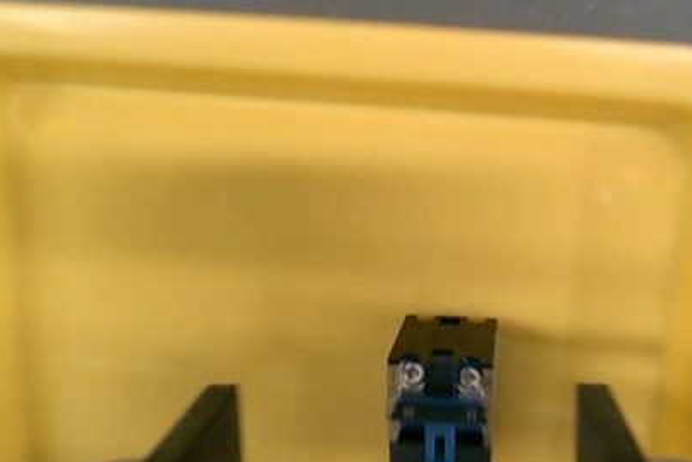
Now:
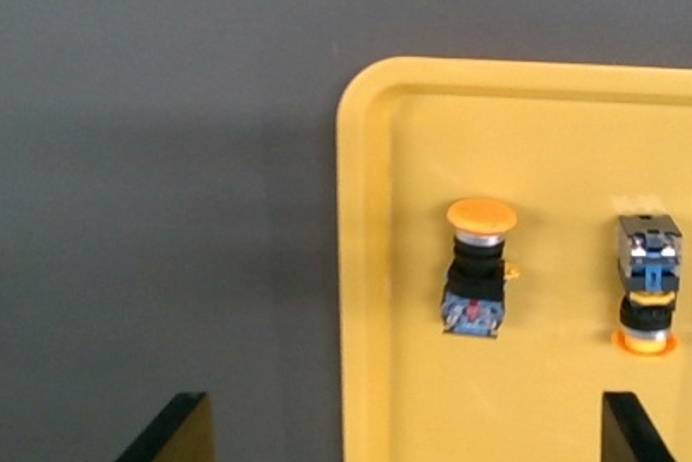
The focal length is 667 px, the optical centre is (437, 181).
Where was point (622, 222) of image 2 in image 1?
[402, 330]
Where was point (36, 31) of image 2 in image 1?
out of view
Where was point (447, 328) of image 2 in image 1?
out of view
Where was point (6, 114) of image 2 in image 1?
out of view
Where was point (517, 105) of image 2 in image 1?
[219, 108]
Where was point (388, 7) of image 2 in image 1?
out of view
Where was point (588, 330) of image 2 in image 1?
out of view
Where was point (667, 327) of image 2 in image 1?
out of view
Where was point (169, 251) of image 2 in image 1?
out of view
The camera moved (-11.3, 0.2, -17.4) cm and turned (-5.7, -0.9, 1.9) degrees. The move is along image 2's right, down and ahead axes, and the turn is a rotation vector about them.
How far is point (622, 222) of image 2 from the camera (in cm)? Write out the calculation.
Match in image 1: (402, 330)
Lens distortion: small
With the camera's turn undone = (402, 330) rotated by (5.7, 0.9, -1.9) degrees = (417, 262)
Disparity in x = 417 - 622 = -205 px
Pixels from centre = 417 - 437 = -20 px
Depth = (focal length * move right - pixels from centre * move ahead) / disparity = (667 * (-11.3) - (-20) * (-17.4)) / (-205) = (-7537.1 - 348) / (-205) = -7885.1 / (-205) = 38.5 cm
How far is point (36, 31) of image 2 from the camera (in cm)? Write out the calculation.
Match in image 1: out of view, so can't triangulate
Depth by eye ~ 39.6 cm
